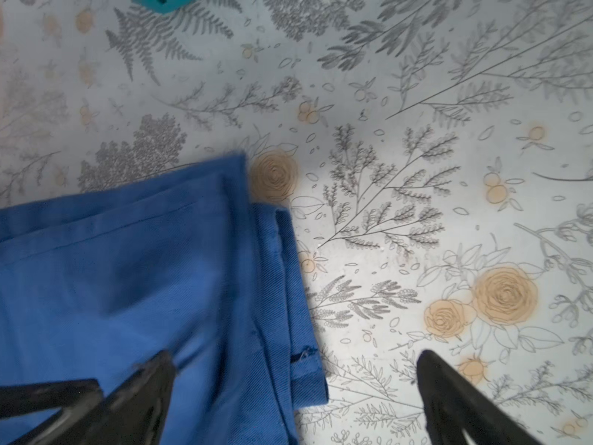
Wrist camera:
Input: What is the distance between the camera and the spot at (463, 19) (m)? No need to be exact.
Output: roughly 0.17 meters
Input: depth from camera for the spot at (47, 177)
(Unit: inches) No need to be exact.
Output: roughly 10 inches
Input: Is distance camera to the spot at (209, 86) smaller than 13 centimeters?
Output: no
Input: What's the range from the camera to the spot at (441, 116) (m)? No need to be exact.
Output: roughly 0.18 meters
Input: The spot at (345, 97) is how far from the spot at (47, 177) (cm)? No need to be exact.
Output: roughly 29 centimeters
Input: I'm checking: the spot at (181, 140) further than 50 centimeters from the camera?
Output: no
